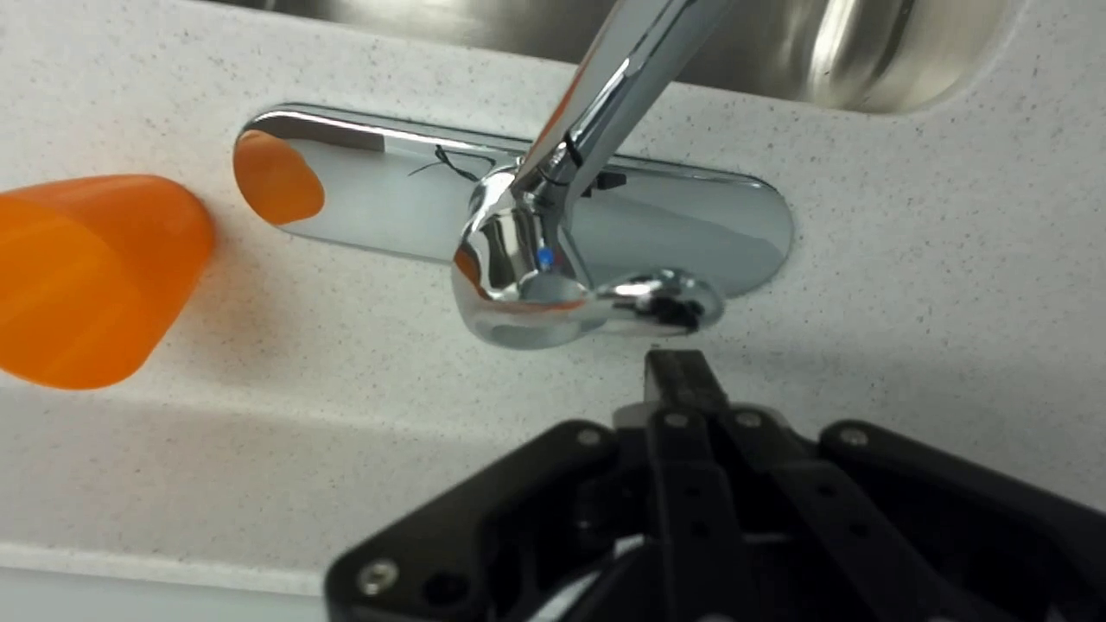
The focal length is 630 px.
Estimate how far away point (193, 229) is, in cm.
28.2
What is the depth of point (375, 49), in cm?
26.8
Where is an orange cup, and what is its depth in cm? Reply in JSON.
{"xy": [95, 277], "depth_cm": 28.8}
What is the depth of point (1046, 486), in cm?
37.8
